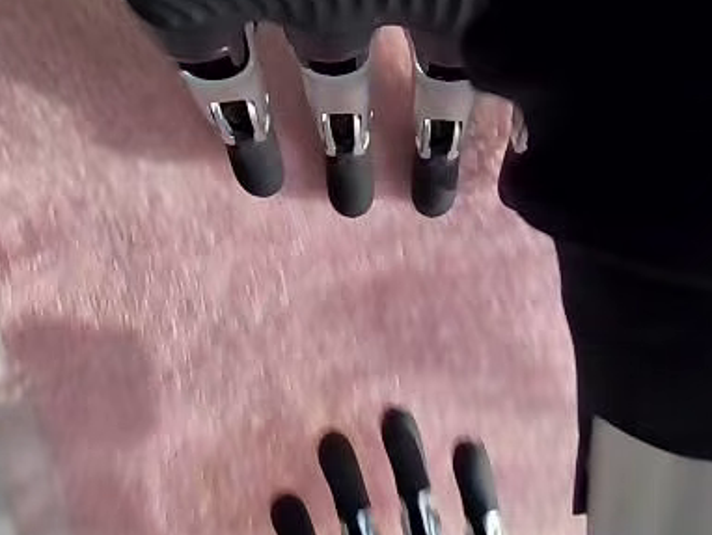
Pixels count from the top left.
front-most of the spot at x=159, y=148, the spot at x=136, y=2 = The spot at x=136, y=2.
distance from camera to the spot at x=353, y=62 = 14.6 centimeters.
the spot at x=185, y=144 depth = 20.8 centimeters.
camera-to-spot at x=403, y=185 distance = 19.7 centimeters.
nearer of the spot at x=604, y=476 and the spot at x=233, y=179 = The spot at x=604, y=476.
